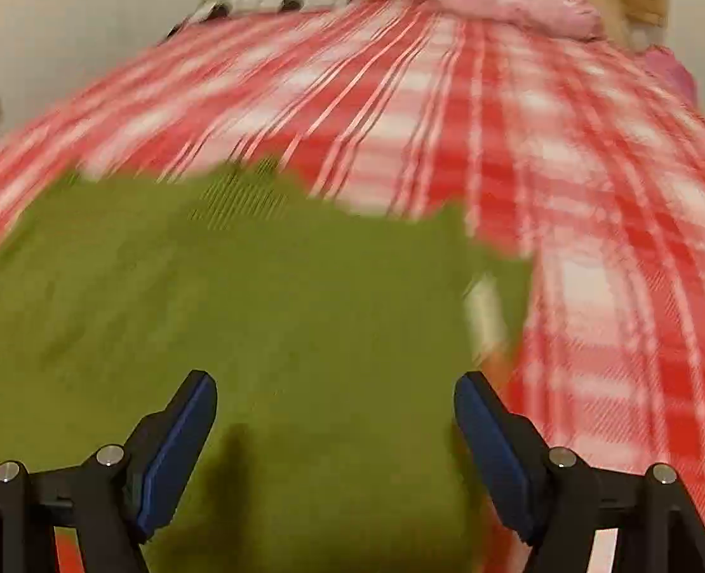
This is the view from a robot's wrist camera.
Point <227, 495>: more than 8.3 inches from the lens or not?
no
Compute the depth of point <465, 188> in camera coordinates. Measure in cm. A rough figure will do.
30 centimeters
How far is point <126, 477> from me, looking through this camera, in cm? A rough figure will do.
7 centimeters
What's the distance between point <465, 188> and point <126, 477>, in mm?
298 millimeters
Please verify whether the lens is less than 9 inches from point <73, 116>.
no
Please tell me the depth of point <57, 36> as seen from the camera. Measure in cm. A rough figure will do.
113 centimeters
